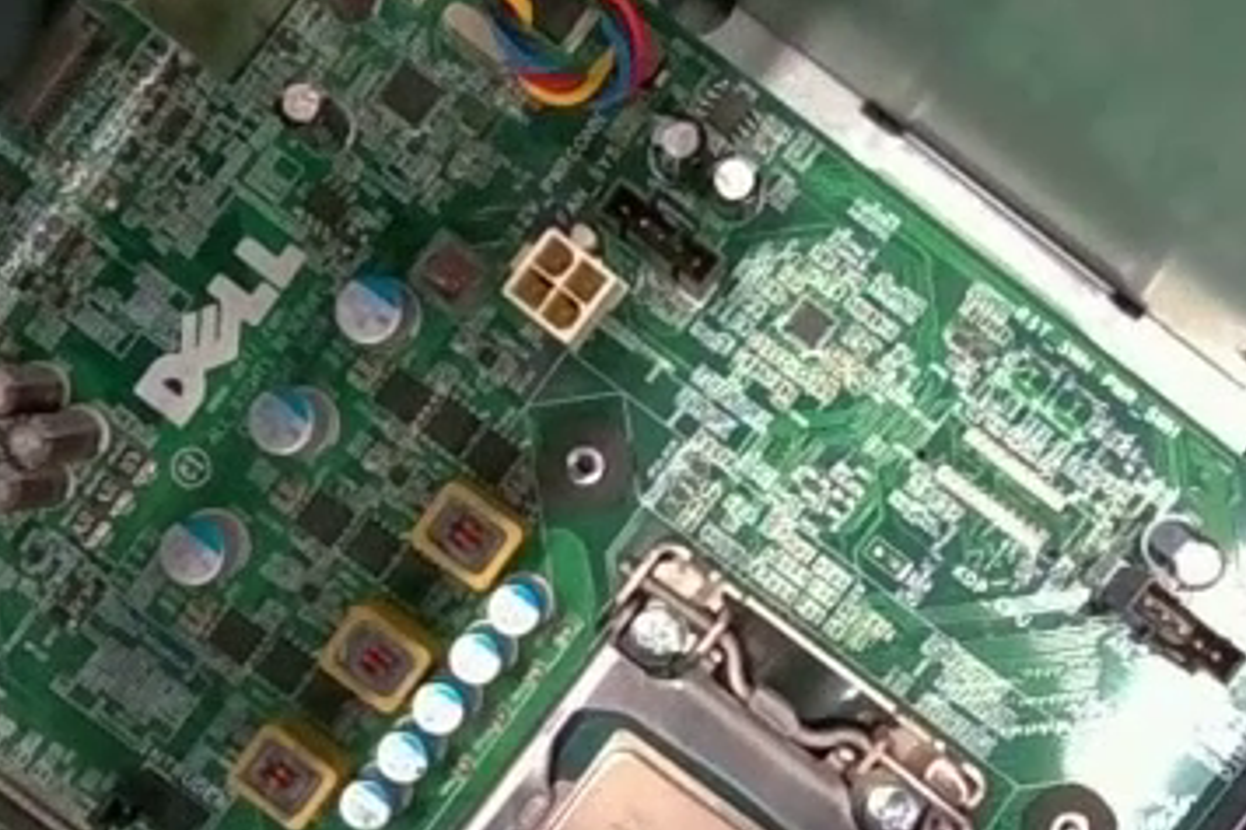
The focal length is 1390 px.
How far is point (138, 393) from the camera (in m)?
0.17
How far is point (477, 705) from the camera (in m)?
0.17
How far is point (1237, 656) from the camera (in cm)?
16.3
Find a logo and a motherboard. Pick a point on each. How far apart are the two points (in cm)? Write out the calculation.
Logo: at (176, 379), depth ≈ 17.2 cm
Motherboard: at (495, 572), depth ≈ 16.5 cm
Difference in the image plane ≈ 4.7 cm
Depth difference = 17.2 - 16.5 = 0.7 cm
Distance = sqrt(difference in the image plane^2 + depth difference^2) = sqrt(4.7^2 + 0.7^2) = 4.8 cm
